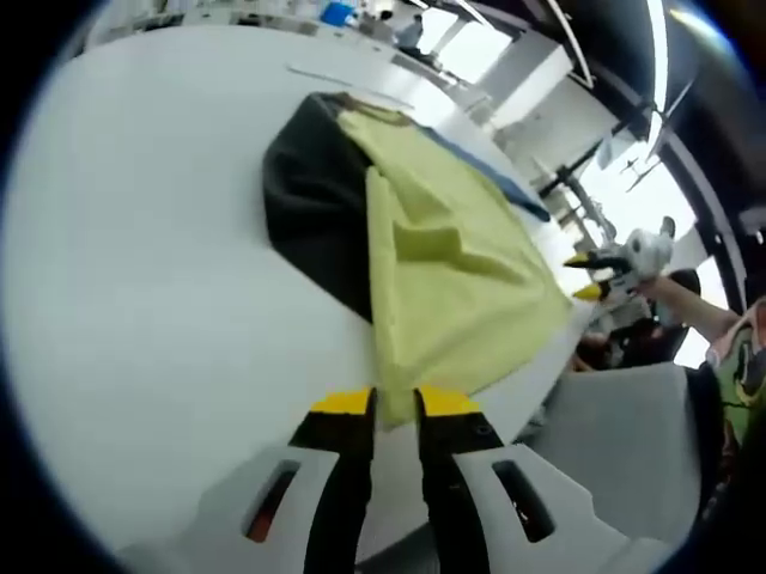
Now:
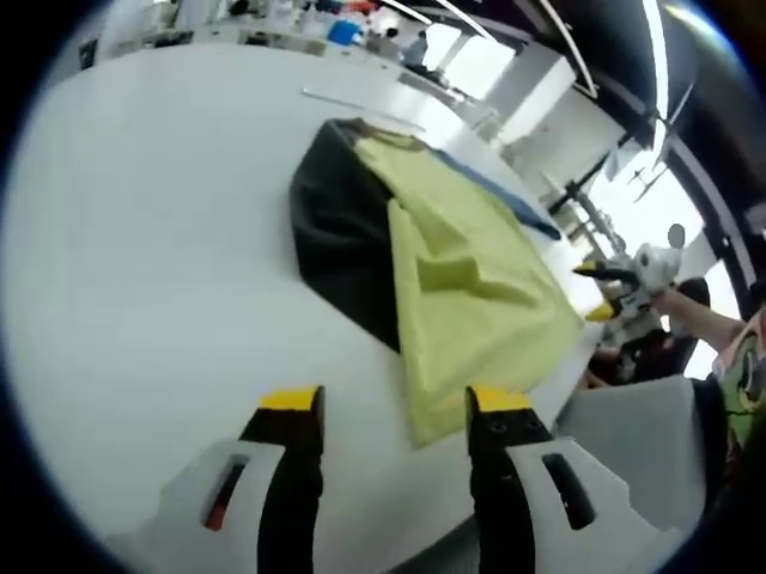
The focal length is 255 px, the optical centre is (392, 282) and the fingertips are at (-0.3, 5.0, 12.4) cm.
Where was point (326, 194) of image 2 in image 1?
[303, 161]
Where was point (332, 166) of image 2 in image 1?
[313, 137]
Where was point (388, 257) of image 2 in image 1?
[363, 223]
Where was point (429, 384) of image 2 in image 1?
[402, 358]
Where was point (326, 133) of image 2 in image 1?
[309, 105]
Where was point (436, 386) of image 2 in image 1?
[411, 361]
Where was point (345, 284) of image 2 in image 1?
[317, 250]
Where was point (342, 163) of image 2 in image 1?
[325, 133]
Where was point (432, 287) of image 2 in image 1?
[410, 257]
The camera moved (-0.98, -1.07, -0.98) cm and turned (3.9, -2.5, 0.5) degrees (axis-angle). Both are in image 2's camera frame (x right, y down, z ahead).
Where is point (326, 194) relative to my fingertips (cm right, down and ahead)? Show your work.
In image 1: (303, 161)
Lens distortion: too large to triangulate
Depth by eye ≈ 19.6 cm
Right of the camera ≈ -5.5 cm
Down from the camera ≈ -7.2 cm
From the fingertips = (right, down, depth) - fingertips = (-5.5, -7.2, 19.6) - (-0.3, 5.0, 12.4) = (-5.2, -12.2, 7.2) cm
Would the fingertips close on that exact spot? no
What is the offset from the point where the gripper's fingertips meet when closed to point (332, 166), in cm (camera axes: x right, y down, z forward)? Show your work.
In image 1: (313, 137)
Lens distortion: too large to triangulate
Depth by eye ≈ 21.4 cm
Right of the camera ≈ -5.6 cm
Down from the camera ≈ -10.7 cm
From the fingertips = (right, down, depth) - fingertips = (-5.6, -10.7, 21.4) - (-0.3, 5.0, 12.4) = (-5.3, -15.7, 9.0) cm
Would the fingertips close on that exact spot? no
